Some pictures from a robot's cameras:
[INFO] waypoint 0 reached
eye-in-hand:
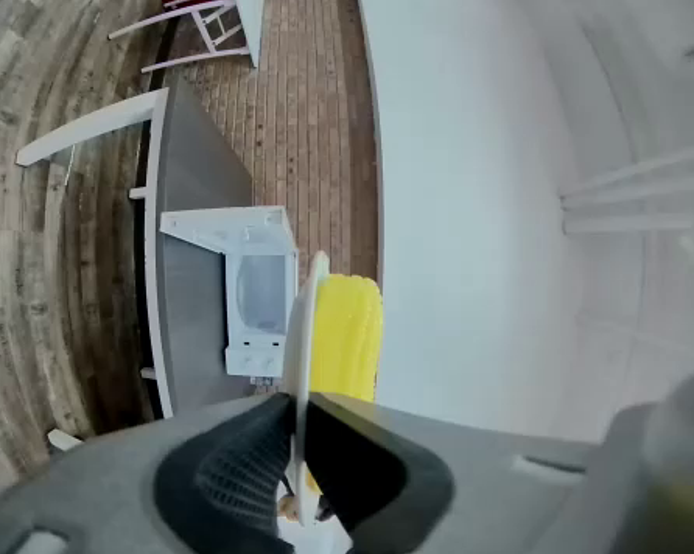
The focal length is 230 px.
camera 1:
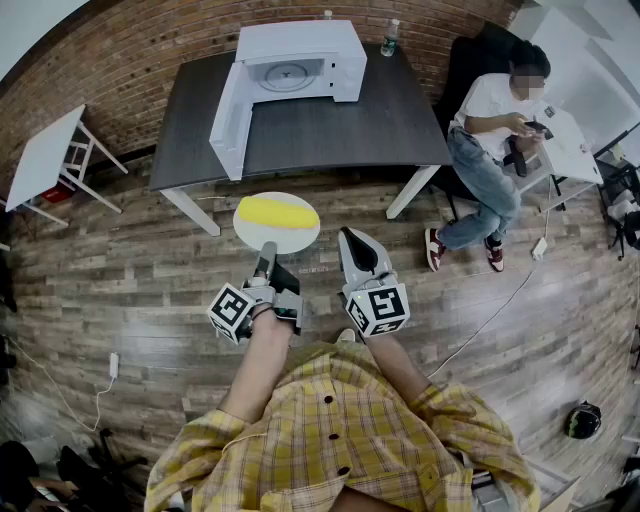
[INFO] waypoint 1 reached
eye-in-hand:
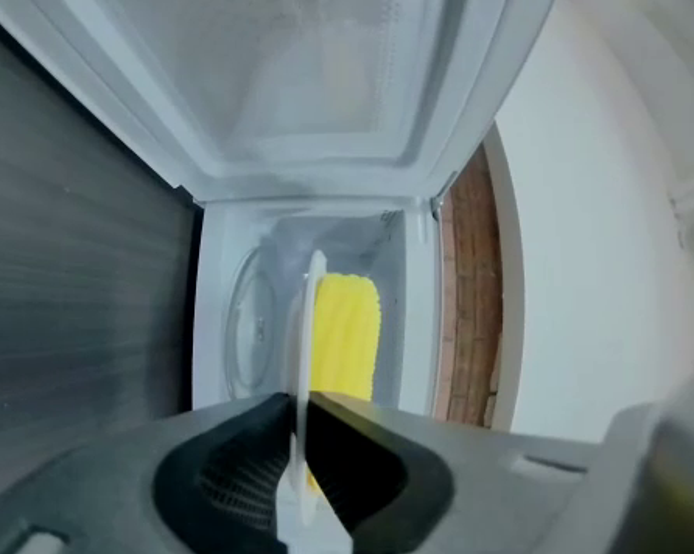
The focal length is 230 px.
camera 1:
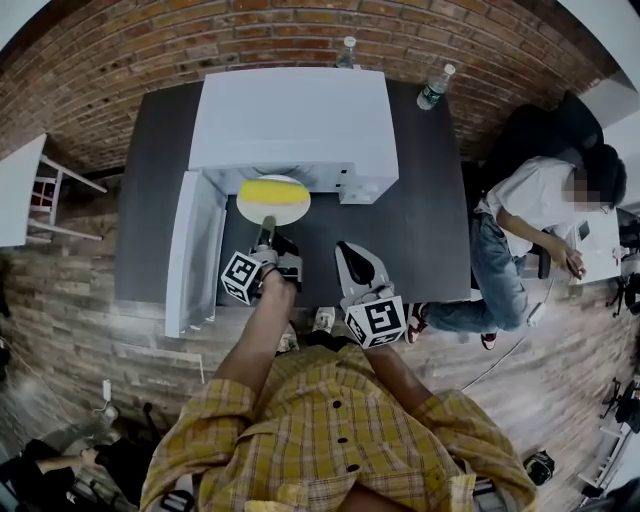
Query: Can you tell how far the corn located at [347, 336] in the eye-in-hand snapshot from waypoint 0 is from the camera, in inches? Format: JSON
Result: {"result_in": 5}
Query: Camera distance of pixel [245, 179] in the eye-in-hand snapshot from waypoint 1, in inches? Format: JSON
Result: {"result_in": 7}
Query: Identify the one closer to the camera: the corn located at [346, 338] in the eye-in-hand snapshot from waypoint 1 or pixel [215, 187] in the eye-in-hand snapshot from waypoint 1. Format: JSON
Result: {"result": "corn located at [346, 338] in the eye-in-hand snapshot from waypoint 1"}
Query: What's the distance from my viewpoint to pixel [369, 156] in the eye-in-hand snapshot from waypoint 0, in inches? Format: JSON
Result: {"result_in": 49}
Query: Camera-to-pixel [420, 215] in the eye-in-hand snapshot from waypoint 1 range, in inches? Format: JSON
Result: {"result_in": 9}
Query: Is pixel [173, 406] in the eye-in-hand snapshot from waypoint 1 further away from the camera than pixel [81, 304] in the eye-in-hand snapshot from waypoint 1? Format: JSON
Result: {"result": true}
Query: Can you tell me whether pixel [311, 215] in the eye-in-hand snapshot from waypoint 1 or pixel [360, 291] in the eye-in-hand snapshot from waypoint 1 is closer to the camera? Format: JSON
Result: {"result": "pixel [360, 291] in the eye-in-hand snapshot from waypoint 1"}
